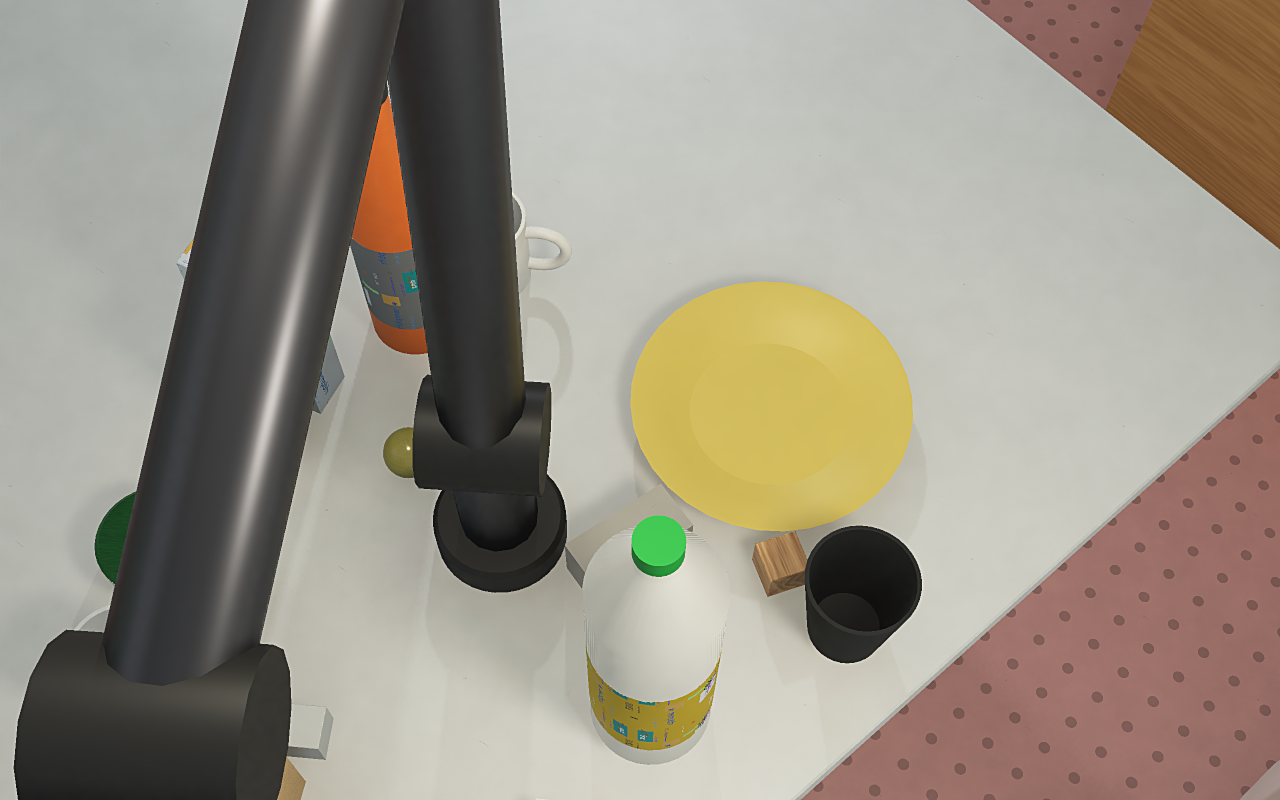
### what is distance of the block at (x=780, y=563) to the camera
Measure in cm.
Maybe 110.5cm.

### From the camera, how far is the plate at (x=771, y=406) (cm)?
119.9cm from the camera.

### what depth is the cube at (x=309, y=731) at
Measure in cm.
It's 104.5cm away.

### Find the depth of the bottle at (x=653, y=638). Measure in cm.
About 85.0cm.

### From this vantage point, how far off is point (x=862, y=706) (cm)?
About 108.7cm from the camera.

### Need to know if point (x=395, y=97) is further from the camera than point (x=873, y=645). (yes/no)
No

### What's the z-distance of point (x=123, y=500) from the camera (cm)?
Looks like 112.1cm.

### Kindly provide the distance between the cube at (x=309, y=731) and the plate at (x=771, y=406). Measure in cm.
Estimated: 43.6cm.

